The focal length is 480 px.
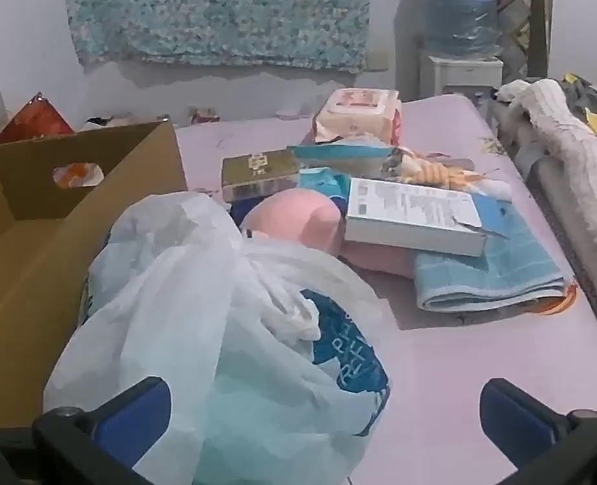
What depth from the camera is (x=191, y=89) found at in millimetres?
1883

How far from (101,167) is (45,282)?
22.2cm

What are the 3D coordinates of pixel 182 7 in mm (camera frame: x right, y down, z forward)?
(-460, -917, 1695)

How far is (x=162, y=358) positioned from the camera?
17.6 cm

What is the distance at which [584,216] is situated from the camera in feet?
1.289

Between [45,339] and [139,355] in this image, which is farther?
[45,339]

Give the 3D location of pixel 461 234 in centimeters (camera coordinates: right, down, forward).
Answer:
(11.5, -0.7, 32.9)

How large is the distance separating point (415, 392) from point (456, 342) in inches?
2.13

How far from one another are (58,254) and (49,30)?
6.042ft

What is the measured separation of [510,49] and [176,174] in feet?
4.868

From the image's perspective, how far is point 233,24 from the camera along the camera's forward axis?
5.655 feet

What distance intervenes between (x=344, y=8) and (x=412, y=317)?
1609 millimetres

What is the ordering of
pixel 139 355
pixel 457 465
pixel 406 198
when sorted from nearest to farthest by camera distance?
pixel 139 355
pixel 457 465
pixel 406 198

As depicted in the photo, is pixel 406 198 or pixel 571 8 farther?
pixel 571 8

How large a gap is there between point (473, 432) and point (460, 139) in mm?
467

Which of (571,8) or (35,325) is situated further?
(571,8)

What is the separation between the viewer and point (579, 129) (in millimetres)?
480

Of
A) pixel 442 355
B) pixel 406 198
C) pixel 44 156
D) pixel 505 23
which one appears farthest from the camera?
pixel 505 23

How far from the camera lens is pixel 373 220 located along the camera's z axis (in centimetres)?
33.5

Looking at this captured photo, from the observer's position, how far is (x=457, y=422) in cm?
26.5

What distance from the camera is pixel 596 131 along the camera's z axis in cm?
47.7

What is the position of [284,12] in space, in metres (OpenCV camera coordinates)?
(-0.061, -0.869, 1.684)

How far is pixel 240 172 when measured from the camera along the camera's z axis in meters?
0.442
